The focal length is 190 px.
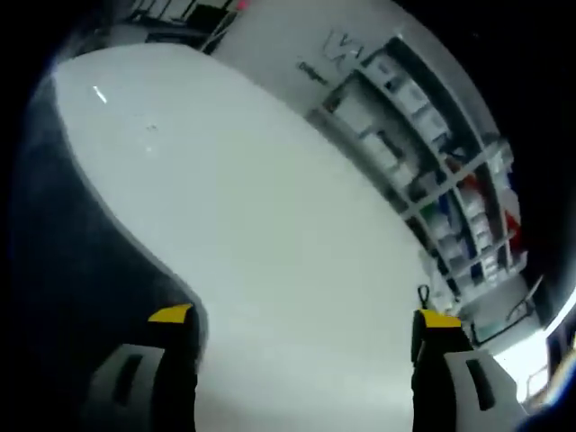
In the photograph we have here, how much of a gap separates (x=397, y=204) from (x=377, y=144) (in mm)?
977

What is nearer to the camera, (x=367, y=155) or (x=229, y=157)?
(x=229, y=157)

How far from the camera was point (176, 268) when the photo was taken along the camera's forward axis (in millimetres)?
141

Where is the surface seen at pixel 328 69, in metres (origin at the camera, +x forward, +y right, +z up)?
(1.685, 0.332, 1.834)

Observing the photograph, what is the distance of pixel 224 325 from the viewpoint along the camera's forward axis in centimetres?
14.3

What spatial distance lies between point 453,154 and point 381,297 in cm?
260.3

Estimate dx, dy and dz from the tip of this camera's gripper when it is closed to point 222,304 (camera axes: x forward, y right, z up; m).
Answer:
(0.026, -0.083, -0.018)

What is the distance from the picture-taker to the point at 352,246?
0.36 m

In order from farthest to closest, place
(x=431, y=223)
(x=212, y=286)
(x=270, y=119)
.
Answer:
1. (x=431, y=223)
2. (x=270, y=119)
3. (x=212, y=286)

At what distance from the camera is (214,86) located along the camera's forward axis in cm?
37.9

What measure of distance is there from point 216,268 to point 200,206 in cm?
7.4

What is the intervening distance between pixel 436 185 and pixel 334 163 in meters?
2.40

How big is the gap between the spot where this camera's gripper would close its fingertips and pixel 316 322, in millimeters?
103

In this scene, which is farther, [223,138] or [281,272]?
[223,138]

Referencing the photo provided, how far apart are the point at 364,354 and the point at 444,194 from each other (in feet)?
9.52

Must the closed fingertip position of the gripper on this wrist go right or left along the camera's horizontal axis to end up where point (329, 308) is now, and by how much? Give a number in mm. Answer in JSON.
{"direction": "right", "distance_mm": 27}

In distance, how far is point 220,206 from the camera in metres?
0.21

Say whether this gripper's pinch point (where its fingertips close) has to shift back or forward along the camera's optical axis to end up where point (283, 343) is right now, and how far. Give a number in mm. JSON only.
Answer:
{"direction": "forward", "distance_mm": 40}

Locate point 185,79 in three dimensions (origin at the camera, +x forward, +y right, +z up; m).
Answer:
(0.312, -0.294, 0.372)

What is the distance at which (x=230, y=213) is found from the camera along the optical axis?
0.709 feet

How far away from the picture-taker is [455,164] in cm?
185.5

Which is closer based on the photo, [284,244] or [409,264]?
[284,244]

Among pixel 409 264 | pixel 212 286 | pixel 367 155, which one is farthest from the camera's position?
pixel 367 155

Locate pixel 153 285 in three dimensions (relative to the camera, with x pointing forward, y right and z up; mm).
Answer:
(114, -119, -49)

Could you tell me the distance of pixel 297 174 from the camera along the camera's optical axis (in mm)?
372

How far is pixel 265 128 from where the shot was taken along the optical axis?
40.7 centimetres

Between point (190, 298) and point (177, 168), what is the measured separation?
156 millimetres
